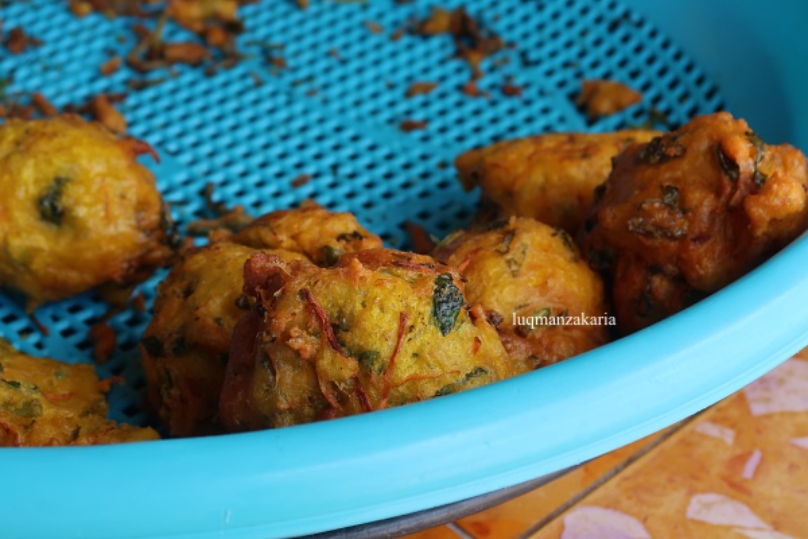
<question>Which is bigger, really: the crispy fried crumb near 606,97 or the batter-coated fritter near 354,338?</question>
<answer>Probably the batter-coated fritter.</answer>
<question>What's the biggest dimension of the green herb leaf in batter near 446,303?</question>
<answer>Estimated 1 cm.</answer>
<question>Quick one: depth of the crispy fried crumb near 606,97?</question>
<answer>The camera is 46 cm from the crispy fried crumb near 606,97.</answer>
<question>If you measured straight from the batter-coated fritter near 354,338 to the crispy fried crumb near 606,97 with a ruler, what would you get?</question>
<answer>The distance is about 19 cm.</answer>
